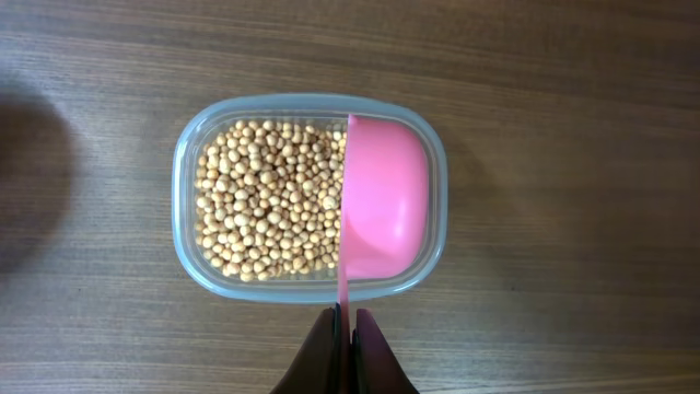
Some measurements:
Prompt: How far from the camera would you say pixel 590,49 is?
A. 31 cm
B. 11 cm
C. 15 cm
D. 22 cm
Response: A

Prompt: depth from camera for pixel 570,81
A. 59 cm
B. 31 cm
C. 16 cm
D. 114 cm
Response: B

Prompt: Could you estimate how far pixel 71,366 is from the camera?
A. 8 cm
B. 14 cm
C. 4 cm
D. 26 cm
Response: D

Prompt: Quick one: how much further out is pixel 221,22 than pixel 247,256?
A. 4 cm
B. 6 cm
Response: B

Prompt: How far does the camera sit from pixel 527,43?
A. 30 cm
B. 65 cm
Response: A

